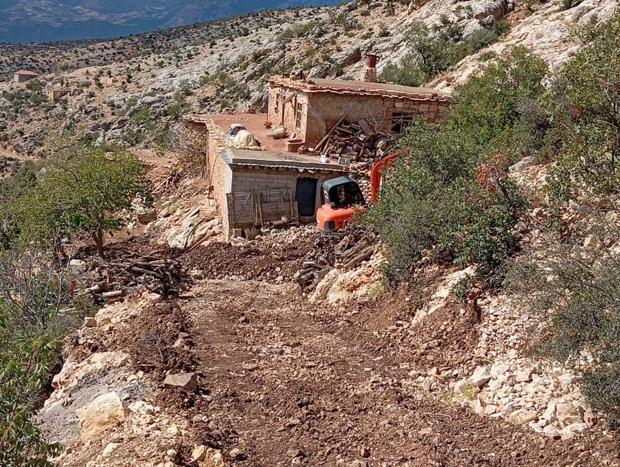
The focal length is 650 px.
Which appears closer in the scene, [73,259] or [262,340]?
[262,340]

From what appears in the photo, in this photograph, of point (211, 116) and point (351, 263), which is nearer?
point (351, 263)

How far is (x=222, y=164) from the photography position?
17332mm

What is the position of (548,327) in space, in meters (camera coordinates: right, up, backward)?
(2.91, -1.14, -8.01)

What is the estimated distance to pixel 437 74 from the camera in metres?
28.5

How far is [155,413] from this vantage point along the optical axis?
768 centimetres

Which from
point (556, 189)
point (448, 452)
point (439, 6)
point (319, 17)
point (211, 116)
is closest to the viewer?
point (448, 452)

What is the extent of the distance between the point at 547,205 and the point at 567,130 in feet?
6.15

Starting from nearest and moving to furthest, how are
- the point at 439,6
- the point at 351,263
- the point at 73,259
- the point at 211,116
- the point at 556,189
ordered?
the point at 556,189 → the point at 351,263 → the point at 73,259 → the point at 211,116 → the point at 439,6

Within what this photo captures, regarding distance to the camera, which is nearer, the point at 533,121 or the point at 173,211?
the point at 533,121

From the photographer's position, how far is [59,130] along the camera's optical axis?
3408cm

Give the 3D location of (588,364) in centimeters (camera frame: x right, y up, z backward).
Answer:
(311, -146, -738)

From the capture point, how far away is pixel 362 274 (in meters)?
12.2

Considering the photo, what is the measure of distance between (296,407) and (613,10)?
62.1 feet

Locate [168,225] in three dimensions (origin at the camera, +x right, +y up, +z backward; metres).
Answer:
(-4.39, 0.25, -20.00)

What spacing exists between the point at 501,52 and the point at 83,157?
582 inches

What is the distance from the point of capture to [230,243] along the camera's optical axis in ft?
53.4

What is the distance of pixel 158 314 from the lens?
37.8ft

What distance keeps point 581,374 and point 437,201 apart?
4.37 m

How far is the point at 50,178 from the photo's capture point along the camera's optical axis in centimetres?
1726

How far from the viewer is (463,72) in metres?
25.0

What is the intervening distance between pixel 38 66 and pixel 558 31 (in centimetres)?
6919

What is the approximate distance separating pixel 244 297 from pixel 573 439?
750cm
